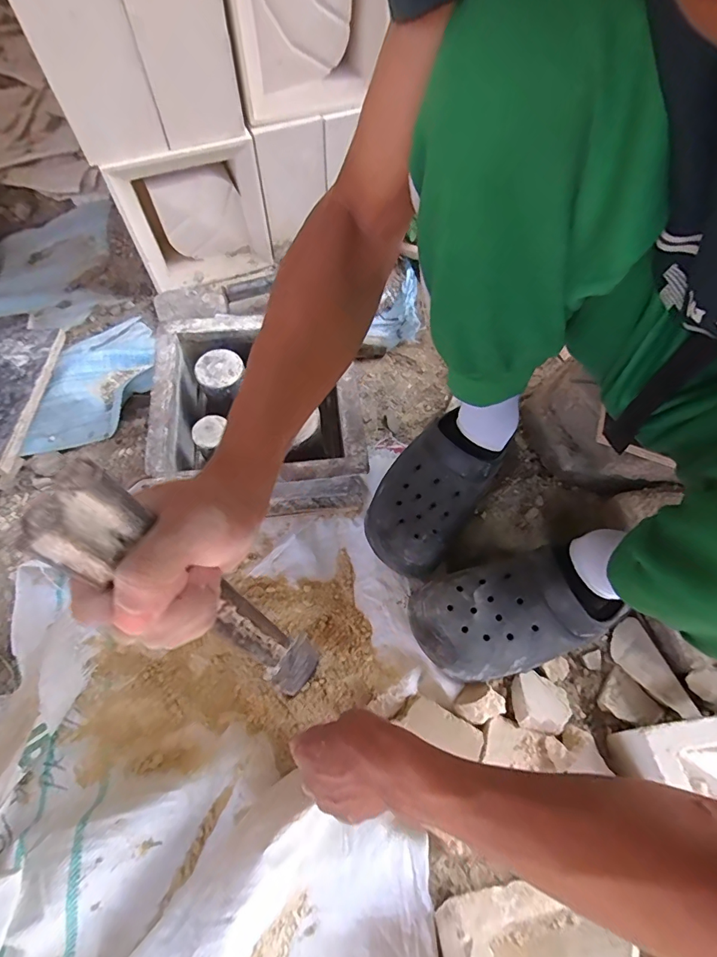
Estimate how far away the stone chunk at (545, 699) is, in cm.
47.6
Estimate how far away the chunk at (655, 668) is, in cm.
48.6
